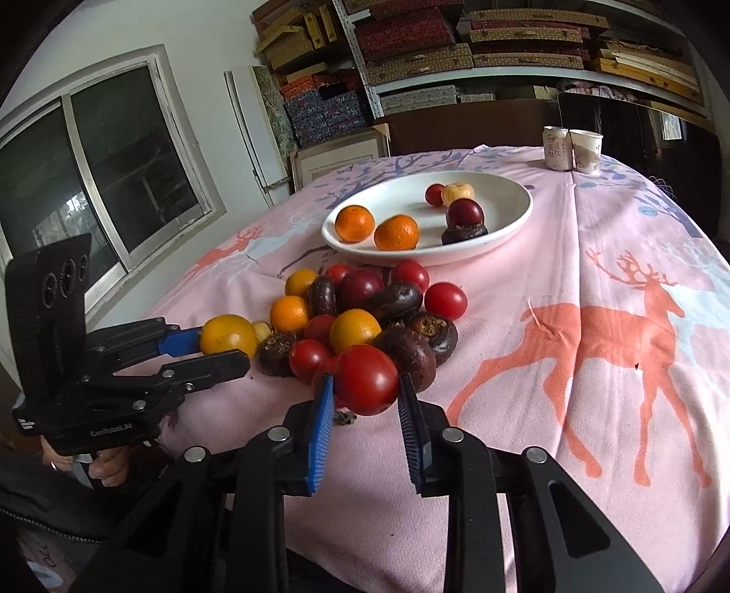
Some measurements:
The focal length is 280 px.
Please compute the straight-line distance between the surface at (267,157) and the surface at (237,171).
=> Around 0.8 ft
Is it the surface at (508,309) or the surface at (237,171) that's farther from the camera?
=> The surface at (237,171)
Depth reading at the surface at (267,157)?
=> Around 4.8 ft
Estimate how far the surface at (508,309) lies from the surface at (221,168) in the physical scene.
=> Around 5.2 ft
How far would I have to move to get from the surface at (233,102) to the surface at (208,132) in a straight line?
=> Around 0.9 ft
